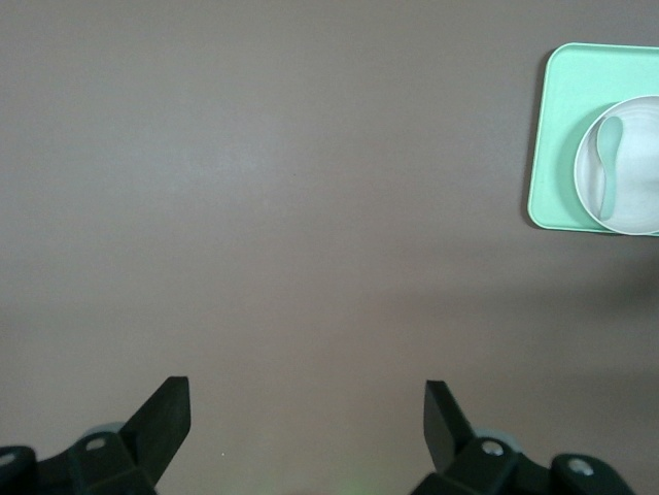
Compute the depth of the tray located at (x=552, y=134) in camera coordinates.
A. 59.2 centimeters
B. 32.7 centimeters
A

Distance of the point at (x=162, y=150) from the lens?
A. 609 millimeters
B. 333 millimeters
A

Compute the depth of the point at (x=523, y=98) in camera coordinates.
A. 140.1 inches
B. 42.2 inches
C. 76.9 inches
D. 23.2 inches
D

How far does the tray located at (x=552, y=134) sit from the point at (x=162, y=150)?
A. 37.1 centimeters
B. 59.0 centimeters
B

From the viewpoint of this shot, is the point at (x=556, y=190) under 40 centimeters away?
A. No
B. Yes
A

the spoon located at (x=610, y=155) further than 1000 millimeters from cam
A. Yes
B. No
B

